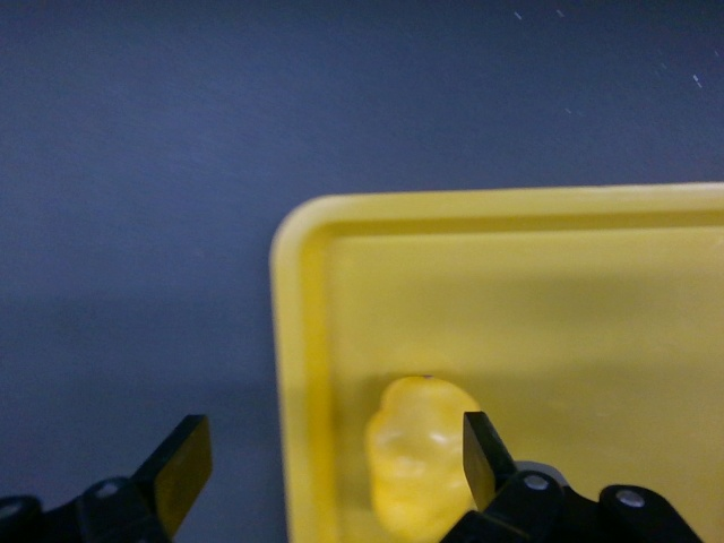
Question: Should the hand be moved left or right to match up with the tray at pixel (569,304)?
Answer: right

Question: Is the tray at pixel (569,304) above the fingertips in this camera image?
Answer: yes

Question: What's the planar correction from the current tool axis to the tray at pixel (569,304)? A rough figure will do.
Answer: right 13 cm, up 4 cm

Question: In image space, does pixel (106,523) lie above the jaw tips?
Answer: no

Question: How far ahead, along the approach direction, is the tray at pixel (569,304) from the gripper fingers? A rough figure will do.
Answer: about 10 cm

